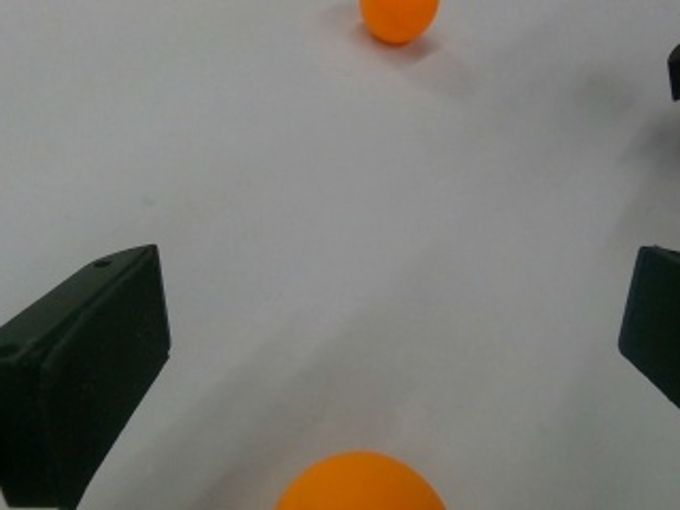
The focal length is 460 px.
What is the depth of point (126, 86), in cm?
19.0
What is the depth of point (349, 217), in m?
0.17
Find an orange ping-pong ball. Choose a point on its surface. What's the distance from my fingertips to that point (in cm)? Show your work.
Where the fingertips would meet: at (385, 263), depth ≈ 11.2 cm
Orange ping-pong ball: at (358, 481), depth ≈ 8.9 cm
Forward = object depth − fingertip depth = 8.9 − 11.2 = -2.3 cm
Right of the fingertips ≈ -0.7 cm
Down from the fingertips ≈ 4.2 cm
Distance = √(forward² + right² + down²) = √((-2.3)² + (-0.7)² + 4.2²) = 4.8 cm
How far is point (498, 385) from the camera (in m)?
0.14
